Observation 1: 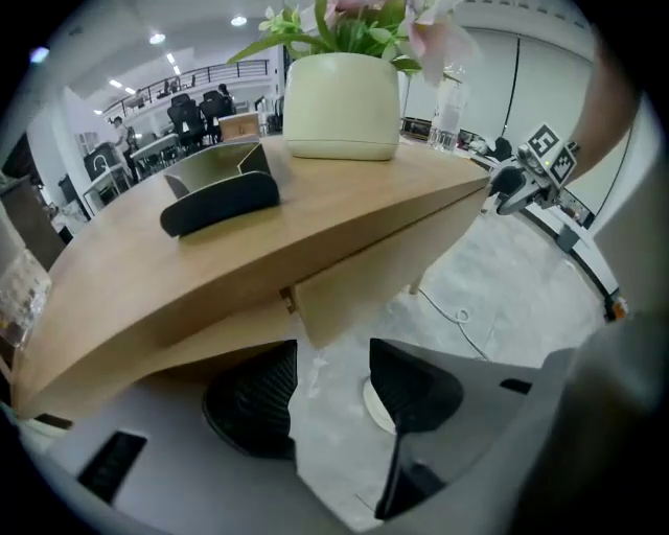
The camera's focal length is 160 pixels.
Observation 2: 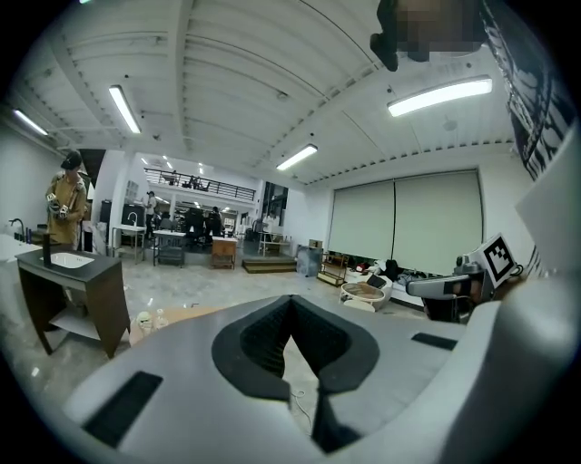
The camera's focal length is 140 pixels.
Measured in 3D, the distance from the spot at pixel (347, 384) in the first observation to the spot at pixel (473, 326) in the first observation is 49.3 cm.
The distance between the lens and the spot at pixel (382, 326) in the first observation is 47.2 cm.
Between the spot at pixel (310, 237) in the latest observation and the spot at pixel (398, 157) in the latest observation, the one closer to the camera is the spot at pixel (398, 157) in the latest observation.
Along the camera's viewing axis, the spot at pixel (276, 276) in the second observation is 331.1 cm out.
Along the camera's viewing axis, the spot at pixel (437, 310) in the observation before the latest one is 49.9 cm out.
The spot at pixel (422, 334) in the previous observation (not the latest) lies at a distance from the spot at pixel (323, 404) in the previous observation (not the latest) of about 36.2 cm.
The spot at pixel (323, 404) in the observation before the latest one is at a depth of 32.2 cm.
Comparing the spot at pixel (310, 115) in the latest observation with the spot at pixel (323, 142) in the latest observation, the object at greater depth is the spot at pixel (323, 142) in the latest observation.
